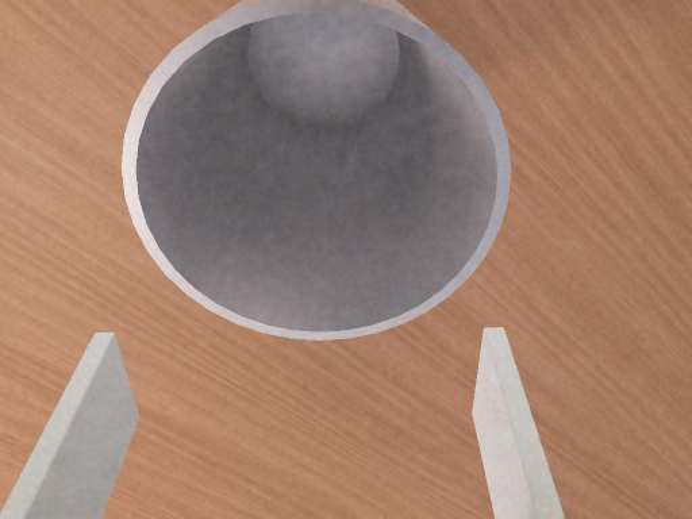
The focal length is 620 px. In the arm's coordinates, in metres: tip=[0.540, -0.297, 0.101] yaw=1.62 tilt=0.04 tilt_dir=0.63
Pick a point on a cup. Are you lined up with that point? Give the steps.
Cup: at (316, 166)
Going straight down, the gripper lands at: (318, 91)
Offset right in the image ≈ -0.001 m
Offset up in the image ≈ -0.018 m
Image right, in the arm's axes = (cos(yaw), sin(yaw)) = (cos(1.62), sin(1.62)) = (-0.049, 0.999)
Image up, in the arm's axes = (-sin(yaw), cos(yaw)) = (-0.999, -0.049)
Move = offset right * image right + offset up * image up = -0.001 * (-0.049, 0.999) + (-0.018) * (-0.999, -0.049) = (0.018, 0.000) m
New position = tip + move = (0.540, -0.297) + (0.018, 0.000) = (0.558, -0.297) m
Length of the move = sqrt(0.018^2 + 0.000^2) = 0.018 m
Lined up (within 0.02 m)? 0.018 < 0.02, so yes
